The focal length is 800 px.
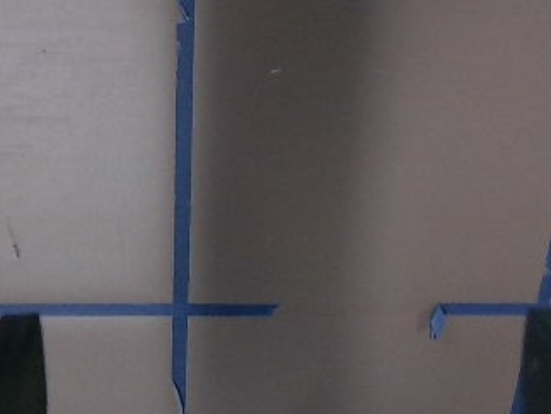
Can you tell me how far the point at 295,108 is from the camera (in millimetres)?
463

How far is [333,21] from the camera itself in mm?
440

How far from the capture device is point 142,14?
0.43m

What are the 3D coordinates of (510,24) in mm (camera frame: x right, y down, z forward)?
(133, -103, 452)

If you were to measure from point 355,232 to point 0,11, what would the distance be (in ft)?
0.82

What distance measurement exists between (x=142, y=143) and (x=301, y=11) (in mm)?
120

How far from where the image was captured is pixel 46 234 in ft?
1.59

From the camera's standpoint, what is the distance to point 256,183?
484 millimetres

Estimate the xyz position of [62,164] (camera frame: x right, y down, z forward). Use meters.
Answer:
(-0.126, -0.025, 0.464)

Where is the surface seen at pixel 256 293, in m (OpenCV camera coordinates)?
(-0.013, 0.056, 0.523)

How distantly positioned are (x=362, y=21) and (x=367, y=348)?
0.23 meters

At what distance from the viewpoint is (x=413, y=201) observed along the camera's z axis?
1.645 ft

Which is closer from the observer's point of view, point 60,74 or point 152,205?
point 60,74

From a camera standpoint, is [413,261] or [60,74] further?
[413,261]

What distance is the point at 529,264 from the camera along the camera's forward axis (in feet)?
1.75

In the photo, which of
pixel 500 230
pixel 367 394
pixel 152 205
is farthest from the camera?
pixel 367 394

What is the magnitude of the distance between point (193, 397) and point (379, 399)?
5.08 inches

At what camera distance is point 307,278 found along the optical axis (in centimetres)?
52.1

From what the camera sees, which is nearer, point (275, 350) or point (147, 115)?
point (147, 115)

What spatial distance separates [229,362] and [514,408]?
20.7cm

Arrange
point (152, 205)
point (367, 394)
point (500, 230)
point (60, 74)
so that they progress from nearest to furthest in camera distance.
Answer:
point (60, 74) → point (152, 205) → point (500, 230) → point (367, 394)

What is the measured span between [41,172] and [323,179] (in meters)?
0.17

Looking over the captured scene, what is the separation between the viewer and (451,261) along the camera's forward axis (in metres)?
0.53
